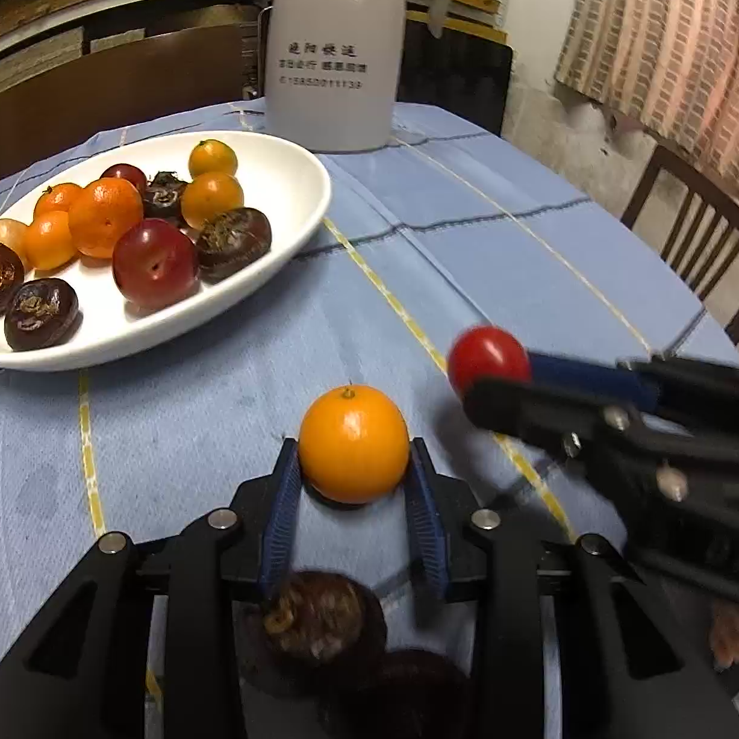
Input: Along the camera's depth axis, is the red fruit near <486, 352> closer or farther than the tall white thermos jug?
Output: closer
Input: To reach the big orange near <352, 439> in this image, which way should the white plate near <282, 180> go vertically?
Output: down
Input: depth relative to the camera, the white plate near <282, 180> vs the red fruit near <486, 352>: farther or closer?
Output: farther
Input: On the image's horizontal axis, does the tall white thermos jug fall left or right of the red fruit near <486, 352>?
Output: left
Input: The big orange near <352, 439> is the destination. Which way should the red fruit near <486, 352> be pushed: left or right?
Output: left
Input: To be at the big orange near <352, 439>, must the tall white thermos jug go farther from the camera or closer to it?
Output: closer
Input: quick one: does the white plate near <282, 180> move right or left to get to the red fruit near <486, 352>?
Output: right
